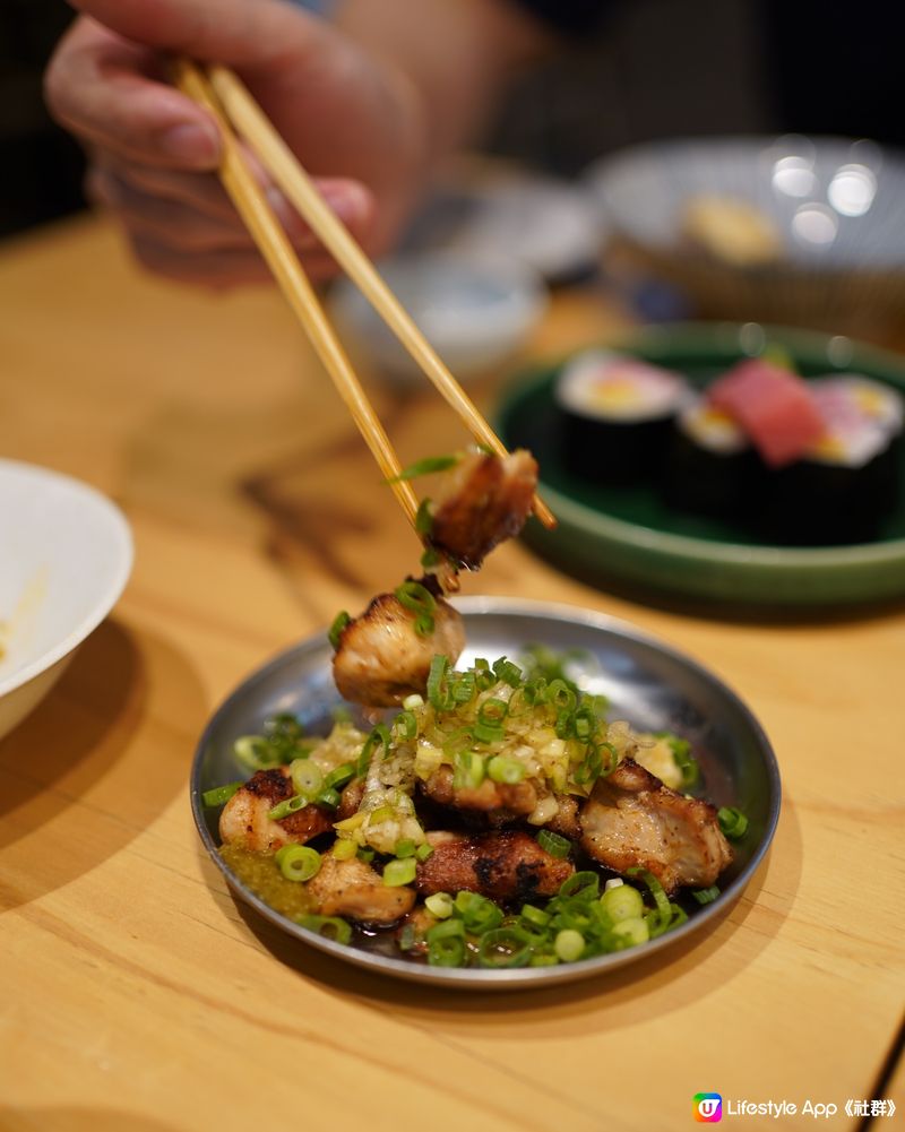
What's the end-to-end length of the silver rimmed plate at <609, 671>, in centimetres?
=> 15.6 centimetres.
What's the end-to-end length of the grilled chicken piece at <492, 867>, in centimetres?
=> 3.6 centimetres.
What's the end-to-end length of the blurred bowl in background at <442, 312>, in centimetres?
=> 8.6 centimetres.
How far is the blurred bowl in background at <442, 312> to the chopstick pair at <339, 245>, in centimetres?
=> 23.2 centimetres.
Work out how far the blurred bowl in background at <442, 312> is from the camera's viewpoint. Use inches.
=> 26.2 inches.
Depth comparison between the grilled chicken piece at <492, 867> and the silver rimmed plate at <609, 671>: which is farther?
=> The silver rimmed plate.
